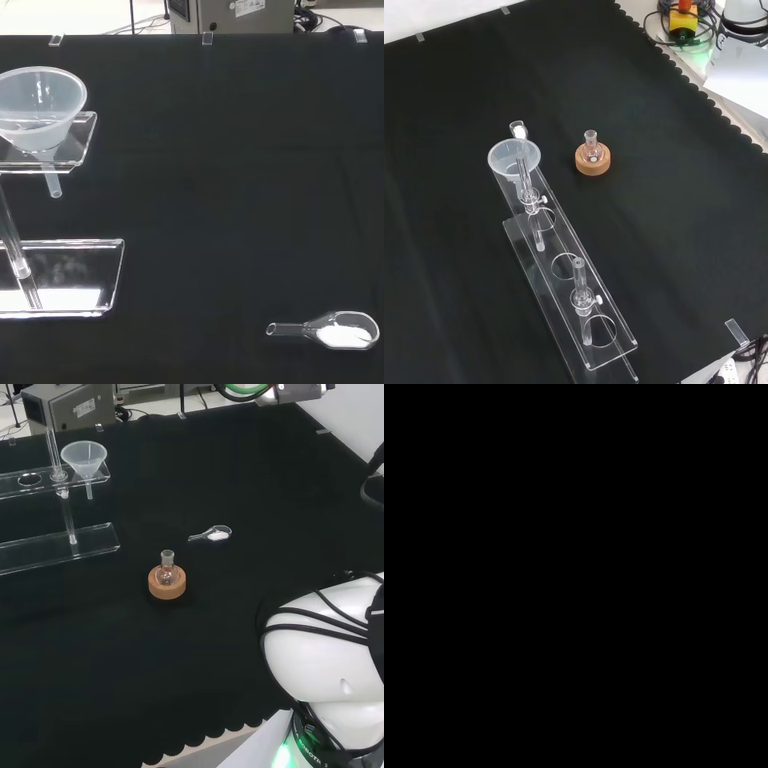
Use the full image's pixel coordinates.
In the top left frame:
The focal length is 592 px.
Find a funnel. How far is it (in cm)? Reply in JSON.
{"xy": [29, 109], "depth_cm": 51.8}
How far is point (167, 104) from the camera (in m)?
0.89
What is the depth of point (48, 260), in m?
0.66
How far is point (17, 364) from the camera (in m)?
0.56
